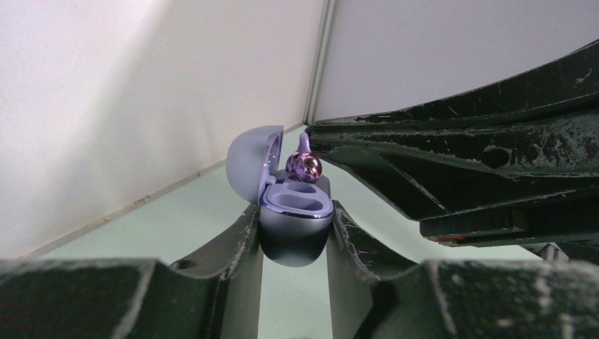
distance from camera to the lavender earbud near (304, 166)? roughly 0.136 m
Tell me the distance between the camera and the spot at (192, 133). roughly 0.672 m
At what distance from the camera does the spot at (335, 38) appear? roughly 0.844 m
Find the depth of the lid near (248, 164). roughly 0.110 m
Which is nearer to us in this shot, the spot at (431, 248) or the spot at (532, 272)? the spot at (532, 272)
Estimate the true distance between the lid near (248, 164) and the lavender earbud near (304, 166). roughly 0.033 m
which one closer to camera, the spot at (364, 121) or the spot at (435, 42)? the spot at (364, 121)
